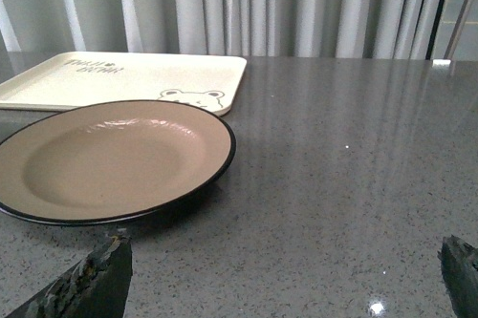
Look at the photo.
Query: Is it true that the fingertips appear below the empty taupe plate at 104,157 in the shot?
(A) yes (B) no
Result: A
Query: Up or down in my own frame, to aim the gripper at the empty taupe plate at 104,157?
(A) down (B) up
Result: A
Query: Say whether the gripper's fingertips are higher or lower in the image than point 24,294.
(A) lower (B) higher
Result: B
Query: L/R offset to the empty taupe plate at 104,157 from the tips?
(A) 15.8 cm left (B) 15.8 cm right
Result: A
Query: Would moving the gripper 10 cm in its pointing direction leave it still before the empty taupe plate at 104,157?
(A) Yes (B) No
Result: A
